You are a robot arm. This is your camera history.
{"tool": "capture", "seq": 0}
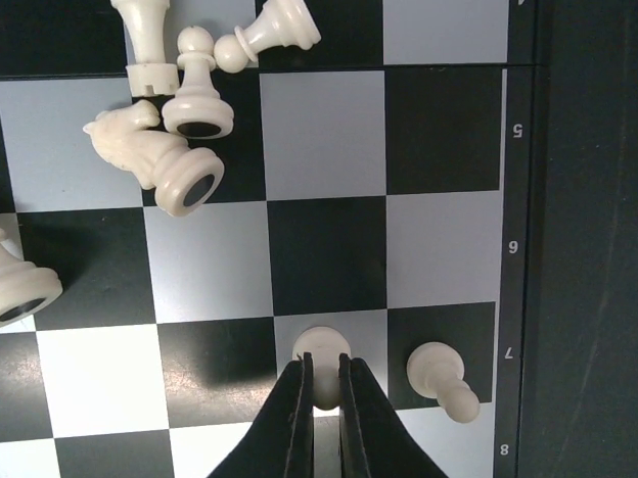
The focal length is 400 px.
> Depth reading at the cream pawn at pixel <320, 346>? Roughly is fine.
105 millimeters
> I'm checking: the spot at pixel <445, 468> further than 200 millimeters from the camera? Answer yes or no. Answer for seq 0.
no
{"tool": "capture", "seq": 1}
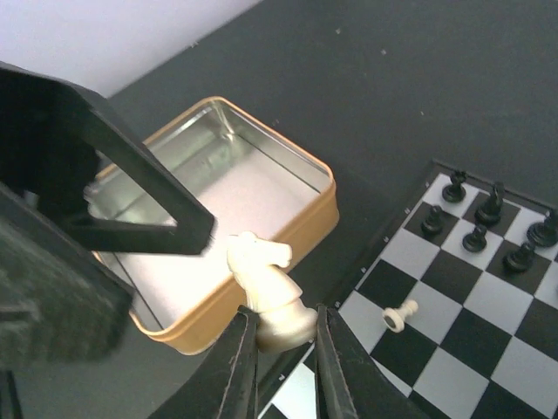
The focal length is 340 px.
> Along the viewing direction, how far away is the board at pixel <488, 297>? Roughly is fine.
227 millimeters
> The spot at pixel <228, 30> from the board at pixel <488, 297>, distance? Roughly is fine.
520 millimeters
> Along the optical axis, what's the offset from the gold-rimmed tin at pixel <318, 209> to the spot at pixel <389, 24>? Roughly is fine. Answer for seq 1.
197 millimeters
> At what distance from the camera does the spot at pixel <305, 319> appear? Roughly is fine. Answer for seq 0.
110 millimeters
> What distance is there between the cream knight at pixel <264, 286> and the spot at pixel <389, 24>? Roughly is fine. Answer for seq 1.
485 millimeters
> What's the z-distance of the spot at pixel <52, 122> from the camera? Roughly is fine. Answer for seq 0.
97 millimeters
